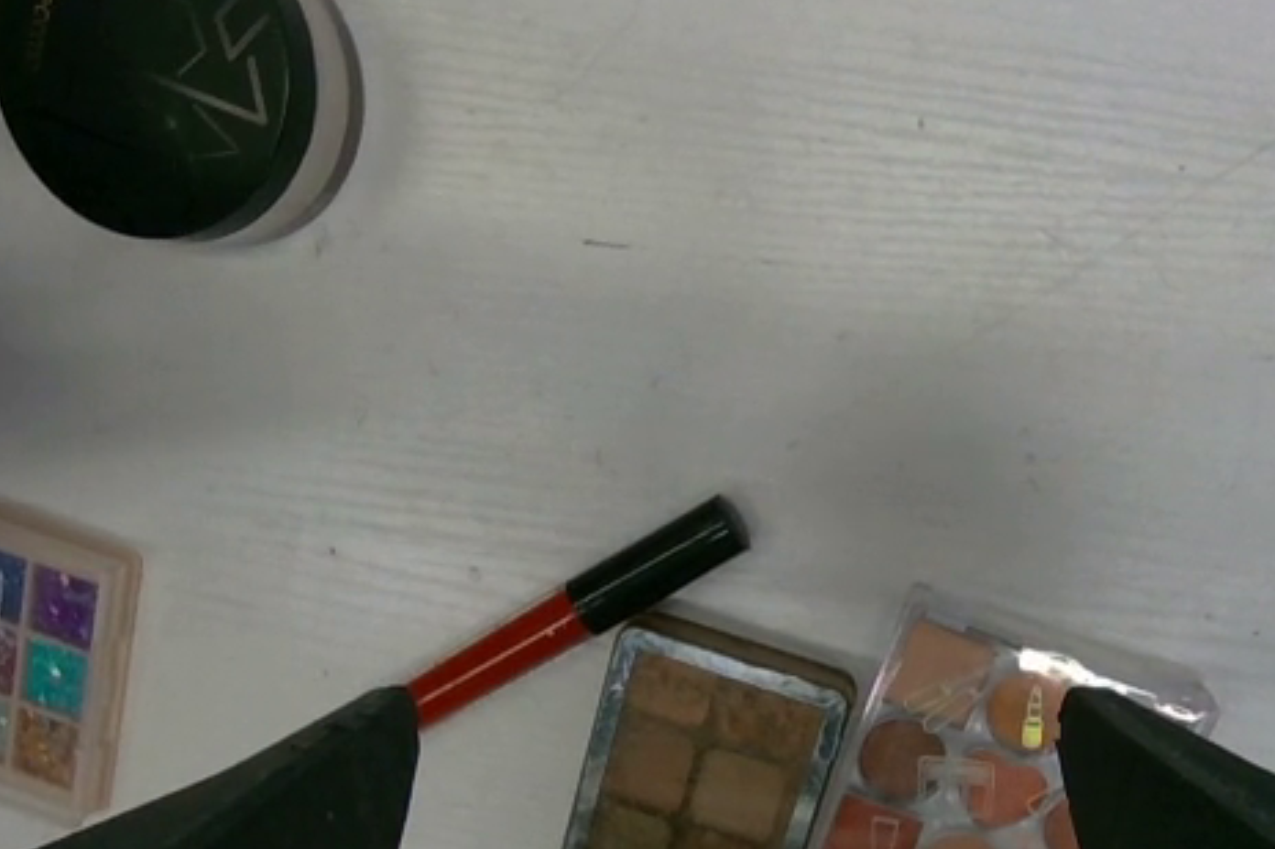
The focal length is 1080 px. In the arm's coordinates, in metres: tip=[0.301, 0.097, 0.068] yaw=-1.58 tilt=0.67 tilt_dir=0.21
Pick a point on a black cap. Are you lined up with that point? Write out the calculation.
Black cap: pixel (155, 53)
Where the gripper would land if lowered straight down: (799, 590)
Error right in the image ≈ -0.116 m
Error up in the image ≈ 0.106 m
Image right, in the arm's axes = (cos(yaw), sin(yaw)) = (cos(-1.58), sin(-1.58)) = (-0.009, -1.000)
Image up, in the arm's axes = (-sin(yaw), cos(yaw)) = (1.000, -0.009)
Move = error right * image right + error up * image up = -0.116 * (-0.009, -1.000) + 0.106 * (1.000, -0.009) = (0.107, 0.115) m
New position = tip + move = (0.301, 0.097) + (0.107, 0.115) = (0.408, 0.212) m
Distance to move = sqrt(0.107^2 + 0.115^2) = 0.157 m
Lined up (within 0.02 m)? 0.157 >= 0.02, so no
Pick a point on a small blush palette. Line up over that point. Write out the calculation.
Small blush palette: pixel (946, 836)
Where the gripper would land if lowered straight down: (799, 590)
Error right in the image ≈ 0.032 m
Error up in the image ≈ -0.052 m
Image right, in the arm's axes = (cos(yaw), sin(yaw)) = (cos(-1.58), sin(-1.58)) = (-0.009, -1.000)
Image up, in the arm's axes = (-sin(yaw), cos(yaw)) = (1.000, -0.009)
Move = error right * image right + error up * image up = 0.032 * (-0.009, -1.000) + (-0.052) * (1.000, -0.009) = (-0.052, -0.032) m
New position = tip + move = (0.301, 0.097) + (-0.052, -0.032) = (0.249, 0.065) m
Distance to move = sqrt((-0.052)^2 + (-0.032)^2) = 0.061 m
Lined up before the move (within 0.02 m)? 0.061 >= 0.02, so no
